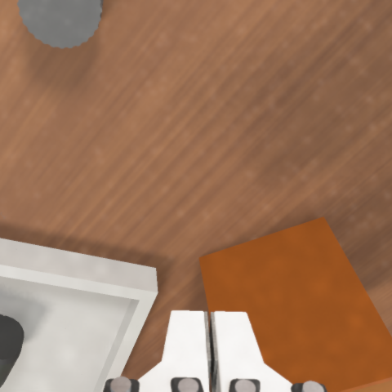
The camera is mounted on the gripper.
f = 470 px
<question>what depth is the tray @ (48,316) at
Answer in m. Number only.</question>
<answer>0.196</answer>
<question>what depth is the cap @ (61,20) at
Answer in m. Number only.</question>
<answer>0.121</answer>
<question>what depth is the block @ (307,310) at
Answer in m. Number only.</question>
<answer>0.155</answer>
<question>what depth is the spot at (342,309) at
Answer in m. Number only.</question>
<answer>0.152</answer>
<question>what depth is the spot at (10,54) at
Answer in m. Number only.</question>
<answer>0.136</answer>
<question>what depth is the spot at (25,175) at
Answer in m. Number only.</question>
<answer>0.159</answer>
